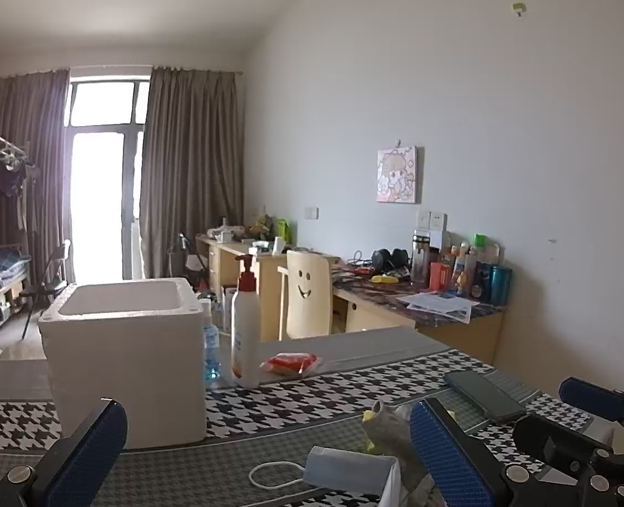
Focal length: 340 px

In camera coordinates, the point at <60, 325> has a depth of 25.1 centimeters.
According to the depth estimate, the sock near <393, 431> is 29.6 centimeters from the camera.
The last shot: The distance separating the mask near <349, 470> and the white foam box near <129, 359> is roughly 23.9 centimeters.
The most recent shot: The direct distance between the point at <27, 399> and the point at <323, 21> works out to 293.9 centimeters.
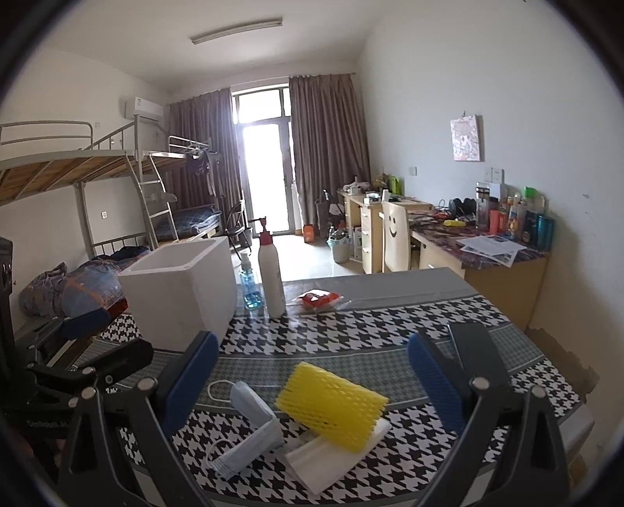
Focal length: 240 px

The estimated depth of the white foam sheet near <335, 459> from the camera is 18.4 centimeters.
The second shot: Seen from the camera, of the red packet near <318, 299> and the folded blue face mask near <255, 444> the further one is the red packet.
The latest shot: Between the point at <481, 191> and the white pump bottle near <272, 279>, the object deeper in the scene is the point at <481, 191>.
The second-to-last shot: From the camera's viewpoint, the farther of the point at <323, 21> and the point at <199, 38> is the point at <199, 38>.
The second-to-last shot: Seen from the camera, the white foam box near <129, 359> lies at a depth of 28.6 centimeters.
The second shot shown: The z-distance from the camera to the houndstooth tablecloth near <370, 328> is 41.1 centimeters.
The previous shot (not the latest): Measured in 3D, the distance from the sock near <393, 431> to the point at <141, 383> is 25.8 centimeters.
